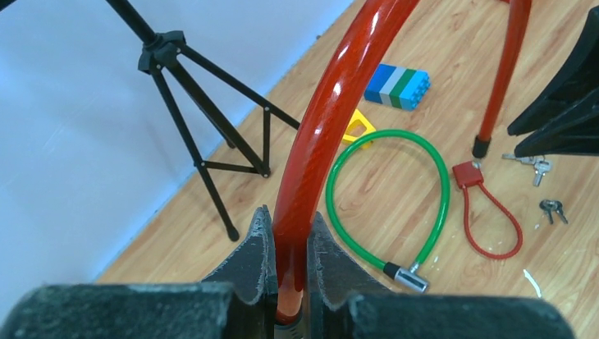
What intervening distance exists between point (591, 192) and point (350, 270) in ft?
1.583

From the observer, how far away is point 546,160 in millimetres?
467

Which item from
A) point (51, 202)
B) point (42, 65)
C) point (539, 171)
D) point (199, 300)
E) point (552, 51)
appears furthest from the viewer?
point (51, 202)

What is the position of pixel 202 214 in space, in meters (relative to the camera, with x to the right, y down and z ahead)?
(-0.185, 0.086, 0.672)

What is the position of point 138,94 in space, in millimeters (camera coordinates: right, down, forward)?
(-288, -133, 631)

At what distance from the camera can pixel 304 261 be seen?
0.303 ft

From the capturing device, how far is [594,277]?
382 mm

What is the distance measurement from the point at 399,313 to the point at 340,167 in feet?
1.859

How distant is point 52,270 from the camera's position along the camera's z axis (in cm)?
65.2

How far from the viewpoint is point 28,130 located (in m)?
0.542

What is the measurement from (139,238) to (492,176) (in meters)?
0.641

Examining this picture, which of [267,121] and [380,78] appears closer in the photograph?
[267,121]

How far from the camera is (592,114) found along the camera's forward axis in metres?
0.262

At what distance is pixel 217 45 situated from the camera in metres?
0.697

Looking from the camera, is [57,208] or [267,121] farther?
[57,208]

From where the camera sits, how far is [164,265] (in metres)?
0.640

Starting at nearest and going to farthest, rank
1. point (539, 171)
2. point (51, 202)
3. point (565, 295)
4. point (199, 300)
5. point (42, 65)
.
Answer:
1. point (199, 300)
2. point (565, 295)
3. point (539, 171)
4. point (42, 65)
5. point (51, 202)

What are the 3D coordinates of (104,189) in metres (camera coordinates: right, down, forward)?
(-0.363, 0.037, 0.655)

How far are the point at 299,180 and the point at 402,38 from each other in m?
0.701

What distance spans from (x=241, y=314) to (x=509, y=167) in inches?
21.15

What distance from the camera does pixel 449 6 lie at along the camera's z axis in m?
0.711

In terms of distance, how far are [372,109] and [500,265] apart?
333 millimetres

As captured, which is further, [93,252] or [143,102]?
[93,252]
